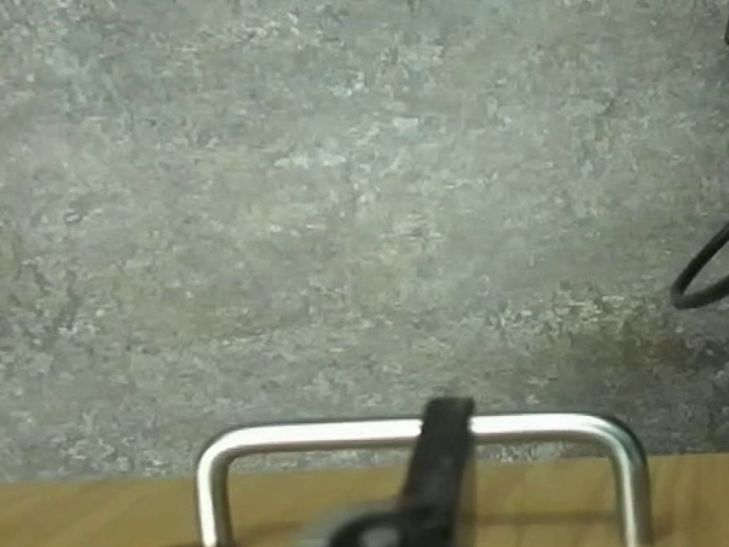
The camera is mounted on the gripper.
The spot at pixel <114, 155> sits 111.0 cm from the camera.
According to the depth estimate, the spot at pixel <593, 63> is 95.3 cm from the camera.
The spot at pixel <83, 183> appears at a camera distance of 112.4 cm.
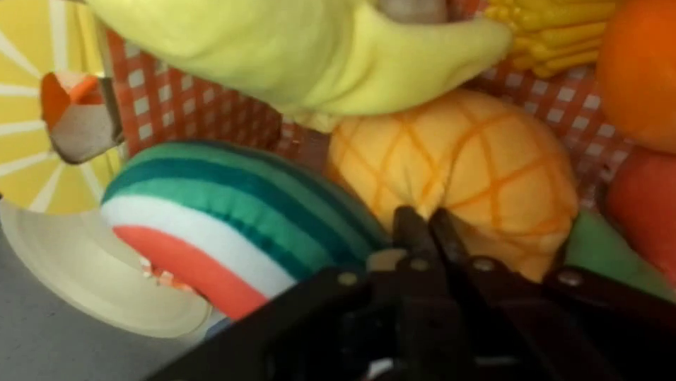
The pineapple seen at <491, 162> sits 16.5 cm from the camera.
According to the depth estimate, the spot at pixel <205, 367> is 9.2 cm from the camera.
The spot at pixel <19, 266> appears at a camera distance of 44.8 cm.
